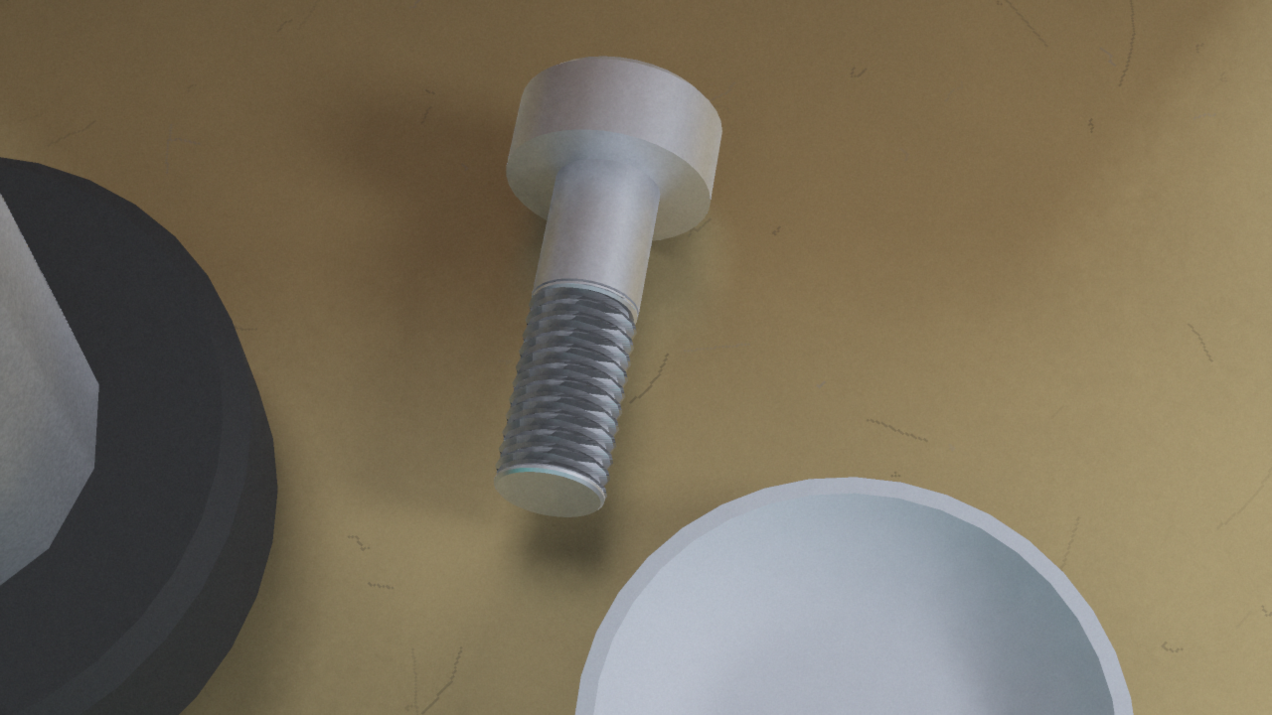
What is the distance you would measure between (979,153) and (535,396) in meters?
0.108

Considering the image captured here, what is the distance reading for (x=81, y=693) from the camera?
13.79 inches

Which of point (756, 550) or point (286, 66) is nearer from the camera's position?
point (756, 550)

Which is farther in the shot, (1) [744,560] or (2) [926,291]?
(2) [926,291]

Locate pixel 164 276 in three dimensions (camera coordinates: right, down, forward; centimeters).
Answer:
(-8.1, -1.4, 38.3)

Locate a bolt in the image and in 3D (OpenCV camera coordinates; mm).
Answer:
[603,212], at (-6, -26, 394)

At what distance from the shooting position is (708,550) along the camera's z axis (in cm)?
37.7

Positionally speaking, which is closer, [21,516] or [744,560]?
[21,516]

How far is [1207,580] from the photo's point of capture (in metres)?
0.390

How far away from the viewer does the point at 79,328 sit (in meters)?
0.378

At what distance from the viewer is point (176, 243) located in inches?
15.33

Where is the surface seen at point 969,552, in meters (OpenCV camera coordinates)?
(0.057, 0.033, 0.377)

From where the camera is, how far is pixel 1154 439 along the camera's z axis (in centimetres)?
40.3

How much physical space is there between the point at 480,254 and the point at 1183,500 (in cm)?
13.8

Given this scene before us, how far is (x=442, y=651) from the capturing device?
0.387 meters

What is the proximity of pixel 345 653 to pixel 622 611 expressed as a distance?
53mm

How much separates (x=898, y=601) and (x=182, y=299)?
13.3 centimetres

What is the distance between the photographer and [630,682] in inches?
14.56
